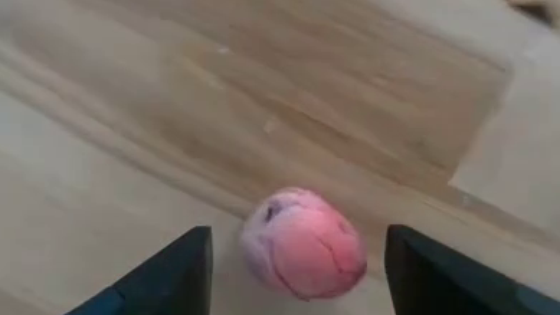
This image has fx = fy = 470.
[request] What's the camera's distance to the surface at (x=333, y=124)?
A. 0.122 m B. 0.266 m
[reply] A
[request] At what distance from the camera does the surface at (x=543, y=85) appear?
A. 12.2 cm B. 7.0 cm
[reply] A
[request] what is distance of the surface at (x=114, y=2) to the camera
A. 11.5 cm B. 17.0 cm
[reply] A
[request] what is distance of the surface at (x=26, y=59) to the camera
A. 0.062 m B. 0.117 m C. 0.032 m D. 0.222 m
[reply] B
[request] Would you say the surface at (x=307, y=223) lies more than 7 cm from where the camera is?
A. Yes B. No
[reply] A
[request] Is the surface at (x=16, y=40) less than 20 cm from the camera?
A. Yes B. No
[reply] A
